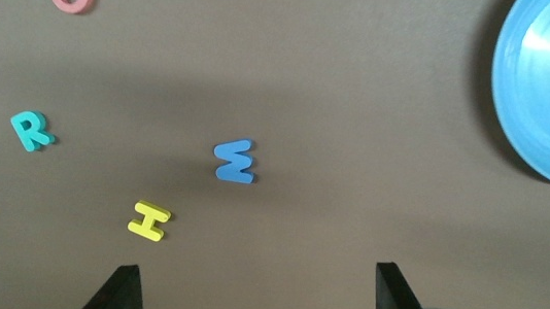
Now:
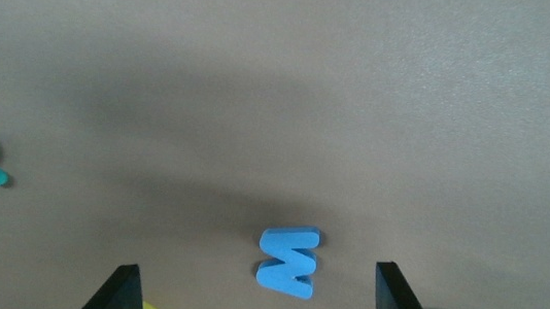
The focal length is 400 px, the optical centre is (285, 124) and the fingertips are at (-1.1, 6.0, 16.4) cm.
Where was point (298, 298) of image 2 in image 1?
[244, 183]
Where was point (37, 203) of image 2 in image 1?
[76, 151]
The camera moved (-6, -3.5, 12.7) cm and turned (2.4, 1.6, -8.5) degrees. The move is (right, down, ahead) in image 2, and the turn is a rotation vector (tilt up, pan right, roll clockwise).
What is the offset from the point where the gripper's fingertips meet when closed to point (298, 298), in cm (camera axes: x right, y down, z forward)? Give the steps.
In image 1: (244, 183)
Lens distortion: small
Without the rotation = (244, 183) rotated by (-2.4, -1.6, 8.5) degrees = (223, 193)
Parallax in y = 193 - 298 = -105 px
Pixels from centre = 193 - 124 = 69 px
Depth = (focal length * move down - pixels from centre * move ahead) / parallax = (400 * (-3.5) - 69 * 12.7) / (-105) = (-1400 - 876.3) / (-105) = -2276.3 / (-105) = 21.7 cm
Right of the camera = (x - centre x) * depth / focal length = (298 - 285) * 21.7 / 400 = 0.7 cm
Down from the camera = (y - centre y) * depth / focal length = (298 - 124) * 21.7 / 400 = 9.4 cm
Offset = (right, down, depth) - fingertips = (0.7, 9.4, 21.7) - (-1.1, 6.0, 16.4) = (1.8, 3.4, 5.3) cm
Between the fingers? no
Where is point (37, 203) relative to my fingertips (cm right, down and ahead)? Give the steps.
In image 1: (76, 151)
Lens distortion: small
Without the rotation = (76, 151) rotated by (-2.4, -1.6, 8.5) degrees = (58, 136)
Parallax in y = 136 - 203 = -67 px
Pixels from centre = 136 - 124 = 12 px
Depth = (focal length * move down - pixels from centre * move ahead) / parallax = (400 * (-3.5) - 12 * 12.7) / (-67) = (-1400 - 152.4) / (-67) = -1552.4 / (-67) = 23.2 cm
Right of the camera: about -14.6 cm
Down from the camera: about 4.6 cm
Offset = (right, down, depth) - fingertips = (-14.6, 4.6, 23.2) - (-1.1, 6.0, 16.4) = (-13.5, -1.4, 6.8) cm
Between the fingers? no
